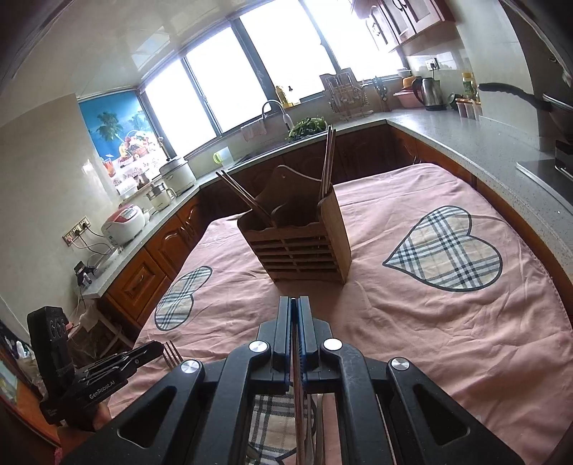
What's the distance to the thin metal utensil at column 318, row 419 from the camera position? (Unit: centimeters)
18.4 cm.
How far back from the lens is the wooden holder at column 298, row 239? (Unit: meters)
0.316 m.
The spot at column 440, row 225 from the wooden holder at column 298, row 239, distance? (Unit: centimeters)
25.8 cm.
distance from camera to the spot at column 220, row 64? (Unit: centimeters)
155.7 cm.
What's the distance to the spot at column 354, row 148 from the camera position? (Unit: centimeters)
124.0 cm.
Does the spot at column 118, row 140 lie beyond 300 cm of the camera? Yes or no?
No.
